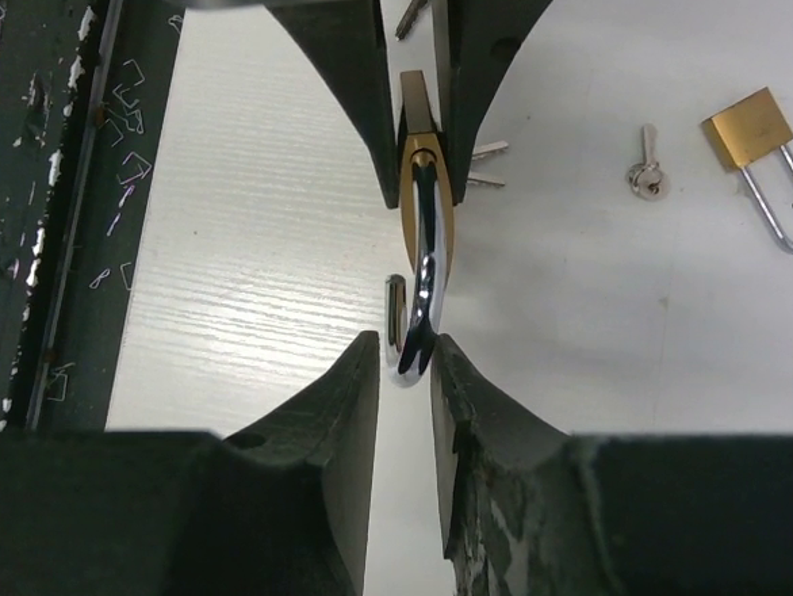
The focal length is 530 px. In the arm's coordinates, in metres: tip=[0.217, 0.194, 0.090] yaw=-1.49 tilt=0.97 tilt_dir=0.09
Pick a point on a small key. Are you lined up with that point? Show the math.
Small key: pixel (403, 25)
Going straight down, the gripper lands at: (404, 347)
Error right in the picture ≈ -0.001 m
Error up in the picture ≈ 0.144 m
Picture right, in the arm's axes = (cos(yaw), sin(yaw)) = (cos(-1.49), sin(-1.49)) = (0.081, -0.997)
Picture up, in the arm's axes = (-sin(yaw), cos(yaw)) = (0.997, 0.081)
Move = error right × picture right + error up × picture up = -0.001 × (0.081, -0.997) + 0.144 × (0.997, 0.081) = (0.143, 0.013) m
Goal = tip + move = (0.217, 0.194) + (0.143, 0.013) = (0.360, 0.207) m
Length of the move = √(0.143² + 0.013²) = 0.144 m
Lined up (within 0.02 m)? 0.144 ≥ 0.02, so no
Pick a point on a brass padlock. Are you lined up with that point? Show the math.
Brass padlock: pixel (751, 129)
Going straight down, the gripper lands at: (404, 347)
Error right in the picture ≈ 0.148 m
Error up in the picture ≈ 0.090 m
Picture right, in the arm's axes = (cos(yaw), sin(yaw)) = (cos(-1.49), sin(-1.49)) = (0.081, -0.997)
Picture up, in the arm's axes = (-sin(yaw), cos(yaw)) = (0.997, 0.081)
Move = error right × picture right + error up × picture up = 0.148 × (0.081, -0.997) + 0.090 × (0.997, 0.081) = (0.102, -0.140) m
Goal = tip + move = (0.217, 0.194) + (0.102, -0.140) = (0.319, 0.054) m
Length of the move = √(0.102² + (-0.140)²) = 0.173 m
Lined up (within 0.02 m)? 0.173 ≥ 0.02, so no
